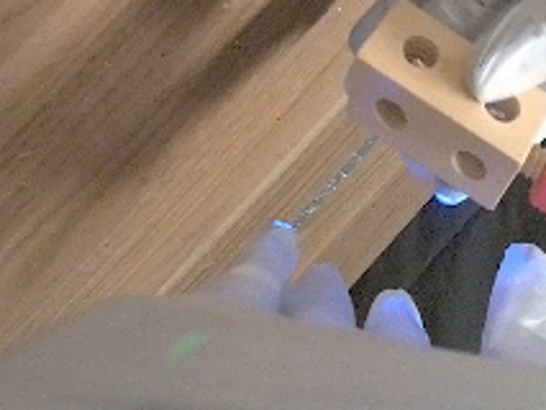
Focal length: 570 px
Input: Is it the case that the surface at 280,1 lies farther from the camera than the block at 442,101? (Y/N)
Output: Y
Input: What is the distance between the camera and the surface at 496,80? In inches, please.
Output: around 7.4 in
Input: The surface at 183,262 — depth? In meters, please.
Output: around 0.375 m
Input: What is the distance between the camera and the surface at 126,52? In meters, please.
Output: around 0.245 m
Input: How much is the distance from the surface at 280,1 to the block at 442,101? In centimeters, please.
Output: around 10.8 cm
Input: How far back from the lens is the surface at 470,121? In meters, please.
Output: around 0.193 m
